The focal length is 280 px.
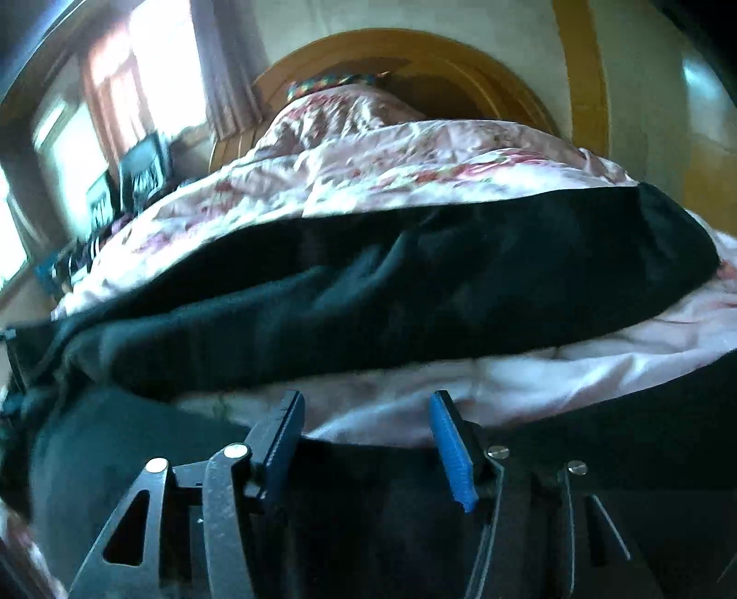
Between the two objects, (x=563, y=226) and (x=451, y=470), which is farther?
(x=563, y=226)

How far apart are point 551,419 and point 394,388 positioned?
76 millimetres

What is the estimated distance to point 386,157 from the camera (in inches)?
18.32

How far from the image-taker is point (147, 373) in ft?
0.491

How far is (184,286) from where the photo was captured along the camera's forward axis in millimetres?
190

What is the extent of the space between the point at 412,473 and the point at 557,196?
0.824ft

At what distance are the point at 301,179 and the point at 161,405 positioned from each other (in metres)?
0.497

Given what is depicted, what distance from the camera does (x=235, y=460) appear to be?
68 millimetres

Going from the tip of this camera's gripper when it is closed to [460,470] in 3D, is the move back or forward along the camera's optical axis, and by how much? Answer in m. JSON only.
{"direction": "back", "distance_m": 0.054}

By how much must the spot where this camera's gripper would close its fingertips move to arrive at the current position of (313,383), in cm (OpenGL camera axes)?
(-2.9, 0.4, -1.8)

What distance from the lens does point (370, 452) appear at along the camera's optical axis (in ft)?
0.371

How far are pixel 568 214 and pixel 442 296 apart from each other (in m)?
0.145

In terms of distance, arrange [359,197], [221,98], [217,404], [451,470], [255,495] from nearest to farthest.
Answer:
1. [255,495]
2. [451,470]
3. [217,404]
4. [359,197]
5. [221,98]

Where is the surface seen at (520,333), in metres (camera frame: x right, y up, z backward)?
(0.083, -0.006, -0.136)

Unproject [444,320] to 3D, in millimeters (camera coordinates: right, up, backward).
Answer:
(42, 1, -148)

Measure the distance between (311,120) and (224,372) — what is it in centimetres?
122.9

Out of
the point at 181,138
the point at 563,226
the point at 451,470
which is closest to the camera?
the point at 451,470

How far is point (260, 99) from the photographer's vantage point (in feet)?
3.931

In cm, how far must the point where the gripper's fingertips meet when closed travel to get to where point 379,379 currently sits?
1.6

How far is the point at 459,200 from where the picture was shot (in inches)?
10.25

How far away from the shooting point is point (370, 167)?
18.33 inches

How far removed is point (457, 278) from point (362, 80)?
151.6 centimetres

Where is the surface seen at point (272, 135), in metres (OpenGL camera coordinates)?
(-0.402, 0.807, -0.984)

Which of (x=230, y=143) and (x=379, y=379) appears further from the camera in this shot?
(x=230, y=143)

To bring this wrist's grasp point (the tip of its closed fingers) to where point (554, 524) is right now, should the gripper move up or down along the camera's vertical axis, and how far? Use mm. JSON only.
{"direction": "down", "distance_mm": 19}

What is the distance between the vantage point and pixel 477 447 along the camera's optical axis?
0.077 metres

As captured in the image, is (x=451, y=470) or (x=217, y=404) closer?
(x=451, y=470)
